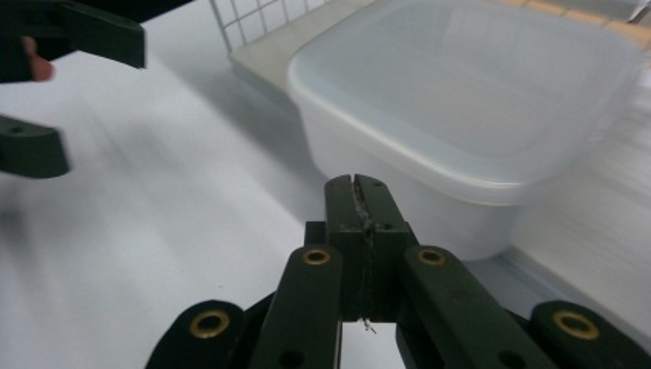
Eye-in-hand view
> Quick one: depth of the spot at (39, 288)?
Options: 4 inches | 2 inches | 8 inches
8 inches
> depth of the spot at (591, 194)
Options: 13 inches | 7 inches
7 inches
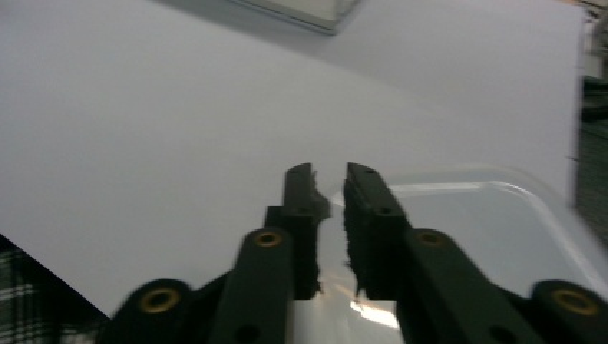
> Quick one: depth of the spot at (169, 134)?
Options: 10 inches | 19 inches
10 inches
> depth of the spot at (198, 284)
Options: 21 inches | 37 inches | 7 inches | 12 inches
7 inches
